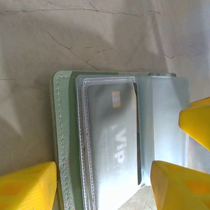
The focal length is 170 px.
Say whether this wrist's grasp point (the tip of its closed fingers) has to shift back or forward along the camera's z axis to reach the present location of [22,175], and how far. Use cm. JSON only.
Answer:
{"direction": "back", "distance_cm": 2.0}

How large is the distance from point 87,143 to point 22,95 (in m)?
0.045

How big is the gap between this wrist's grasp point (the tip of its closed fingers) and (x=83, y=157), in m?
0.016

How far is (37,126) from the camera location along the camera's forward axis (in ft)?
0.300

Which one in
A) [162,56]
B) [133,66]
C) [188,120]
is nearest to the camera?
[188,120]

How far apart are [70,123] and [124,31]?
93 mm

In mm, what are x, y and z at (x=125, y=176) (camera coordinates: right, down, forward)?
(15, 53, 128)

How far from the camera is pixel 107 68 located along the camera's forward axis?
13.0 centimetres

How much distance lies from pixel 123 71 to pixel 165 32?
94 millimetres

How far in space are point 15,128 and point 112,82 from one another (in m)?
0.065

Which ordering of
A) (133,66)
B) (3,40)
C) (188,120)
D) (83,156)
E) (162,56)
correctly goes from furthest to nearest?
(162,56) > (133,66) > (188,120) > (83,156) > (3,40)

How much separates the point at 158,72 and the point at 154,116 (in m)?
0.060

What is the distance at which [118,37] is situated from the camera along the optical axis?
0.453 feet

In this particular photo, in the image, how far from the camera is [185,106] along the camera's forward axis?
0.183m

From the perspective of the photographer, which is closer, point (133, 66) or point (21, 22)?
point (21, 22)

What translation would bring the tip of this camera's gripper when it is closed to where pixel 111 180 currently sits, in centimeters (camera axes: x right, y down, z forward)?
(0.5, 1.6, 2.5)

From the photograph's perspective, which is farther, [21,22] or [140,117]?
[140,117]

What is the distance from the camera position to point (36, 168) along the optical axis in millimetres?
80

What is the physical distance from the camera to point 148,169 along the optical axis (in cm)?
14.6

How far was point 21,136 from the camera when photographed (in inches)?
3.38

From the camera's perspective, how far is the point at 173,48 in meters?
0.211

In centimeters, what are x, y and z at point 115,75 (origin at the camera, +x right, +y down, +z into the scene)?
(0.7, -2.0, 11.9)

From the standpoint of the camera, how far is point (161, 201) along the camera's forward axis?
0.258ft

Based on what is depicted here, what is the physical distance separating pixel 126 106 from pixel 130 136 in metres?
0.023

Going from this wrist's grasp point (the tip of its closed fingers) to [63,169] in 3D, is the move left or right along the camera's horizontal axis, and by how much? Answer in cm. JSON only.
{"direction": "left", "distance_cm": 2.3}

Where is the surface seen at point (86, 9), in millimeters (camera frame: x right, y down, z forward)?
(-12, -65, 116)

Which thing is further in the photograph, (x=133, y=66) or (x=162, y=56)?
(x=162, y=56)
